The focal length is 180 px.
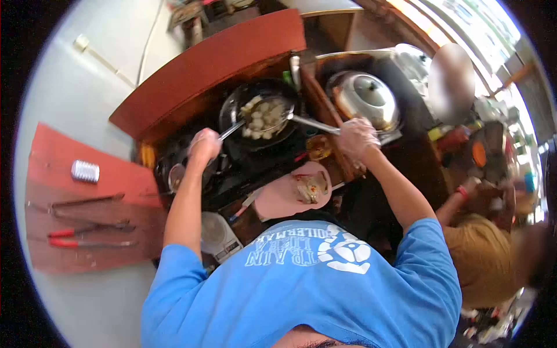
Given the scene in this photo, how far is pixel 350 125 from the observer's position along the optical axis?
0.436 metres

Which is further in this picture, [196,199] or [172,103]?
[172,103]

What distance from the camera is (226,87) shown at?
62.7 centimetres

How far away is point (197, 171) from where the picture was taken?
0.413 meters

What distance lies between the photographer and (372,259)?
25.3cm

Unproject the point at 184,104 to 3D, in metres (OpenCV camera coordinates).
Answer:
(-0.439, -0.322, 0.618)

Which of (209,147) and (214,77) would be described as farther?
(214,77)

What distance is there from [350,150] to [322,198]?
360mm

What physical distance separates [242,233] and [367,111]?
2.463ft

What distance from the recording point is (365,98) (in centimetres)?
56.9

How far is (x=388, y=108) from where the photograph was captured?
0.596m

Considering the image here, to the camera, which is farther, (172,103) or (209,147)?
(172,103)

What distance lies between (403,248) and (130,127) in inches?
41.64

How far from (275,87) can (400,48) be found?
0.820 m

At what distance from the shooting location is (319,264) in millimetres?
262

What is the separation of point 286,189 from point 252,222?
0.207 m

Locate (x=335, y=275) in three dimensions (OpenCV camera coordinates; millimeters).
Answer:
(70, 140, 228)

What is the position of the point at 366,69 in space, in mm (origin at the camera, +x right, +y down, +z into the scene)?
(325, -457, 582)

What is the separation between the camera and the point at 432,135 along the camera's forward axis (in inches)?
25.13

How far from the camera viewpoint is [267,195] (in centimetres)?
77.2

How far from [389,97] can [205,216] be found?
91.3 cm
